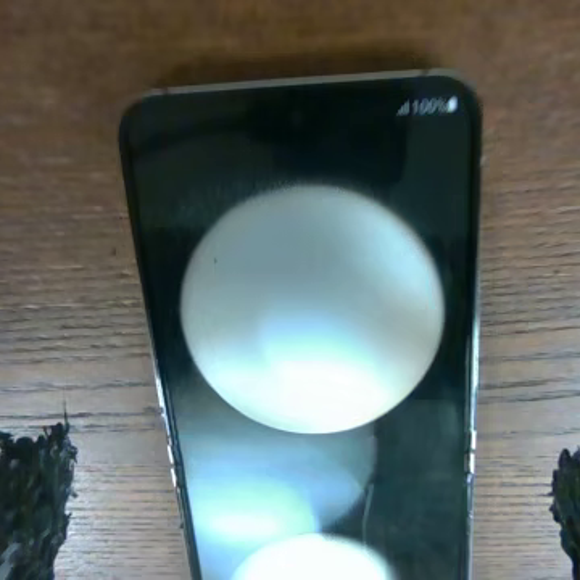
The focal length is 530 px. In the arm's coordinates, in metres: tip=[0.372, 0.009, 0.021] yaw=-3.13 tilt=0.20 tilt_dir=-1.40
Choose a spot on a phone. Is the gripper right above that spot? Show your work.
Phone: at (302, 178)
Going straight down, the gripper lands at: (321, 415)
Offset right in the picture: about -0.004 m
Offset up in the picture: about 0.052 m
Picture right, in the arm's axes = (cos(yaw), sin(yaw)) = (cos(-3.13), sin(-3.13)) = (-1.000, -0.012)
Picture up, in the arm's axes = (-sin(yaw), cos(yaw)) = (0.012, -1.000)
Move = offset right * picture right + offset up * picture up = -0.004 * (-1.000, -0.012) + 0.052 * (0.012, -1.000) = (0.005, -0.052) m
New position = tip + move = (0.372, 0.009) + (0.005, -0.052) = (0.377, -0.043) m
Distance to move = sqrt(0.005^2 + (-0.052)^2) = 0.052 m
Lined up (within 0.02 m)? 0.052 >= 0.02, so no
